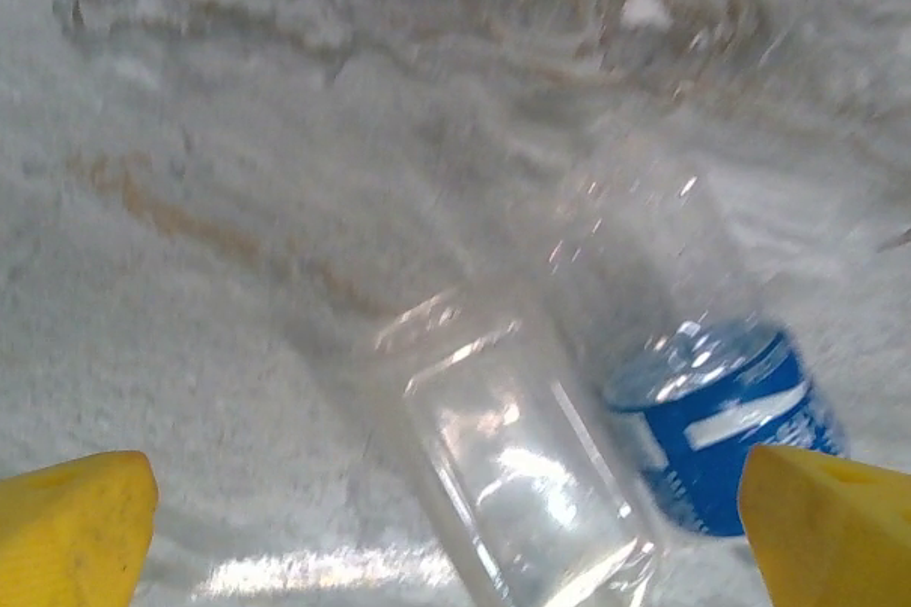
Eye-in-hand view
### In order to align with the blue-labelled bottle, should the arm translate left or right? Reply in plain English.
It's right for the blue-labelled bottle.

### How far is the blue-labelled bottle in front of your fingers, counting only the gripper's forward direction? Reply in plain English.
About 2.9 inches.

